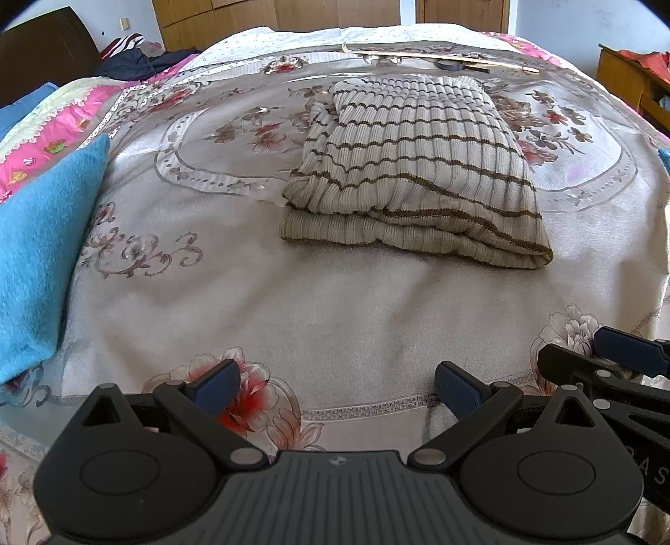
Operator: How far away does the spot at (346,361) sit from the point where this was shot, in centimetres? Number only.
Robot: 16.1
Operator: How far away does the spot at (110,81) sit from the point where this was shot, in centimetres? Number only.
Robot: 62.7
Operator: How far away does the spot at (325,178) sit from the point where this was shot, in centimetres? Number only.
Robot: 18.7
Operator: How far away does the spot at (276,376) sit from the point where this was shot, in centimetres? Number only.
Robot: 15.7
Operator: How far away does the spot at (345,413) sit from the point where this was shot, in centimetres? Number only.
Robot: 14.5
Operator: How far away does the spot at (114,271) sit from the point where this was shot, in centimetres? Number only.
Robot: 20.3
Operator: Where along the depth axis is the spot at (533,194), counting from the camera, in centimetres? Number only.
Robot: 18.8
